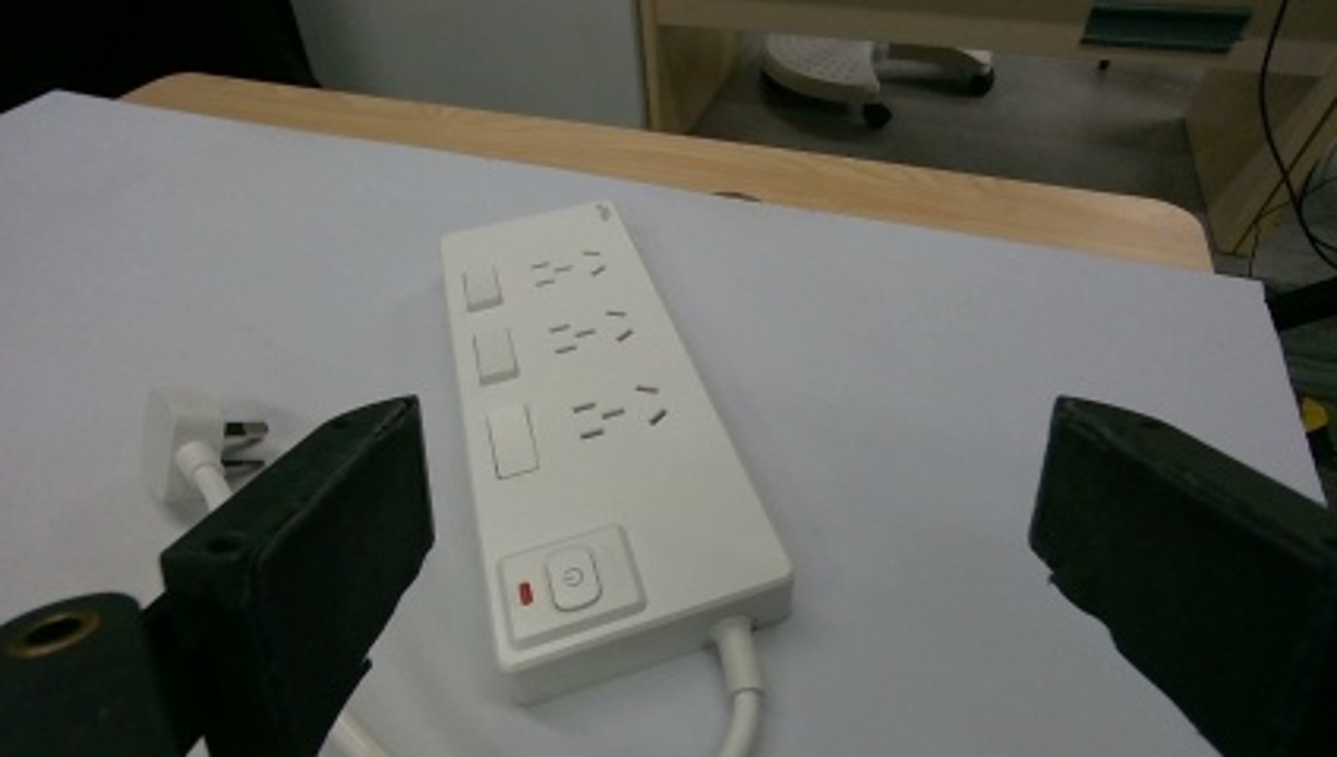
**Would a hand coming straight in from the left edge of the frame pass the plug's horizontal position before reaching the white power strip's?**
Yes

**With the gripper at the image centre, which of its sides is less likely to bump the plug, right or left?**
Right

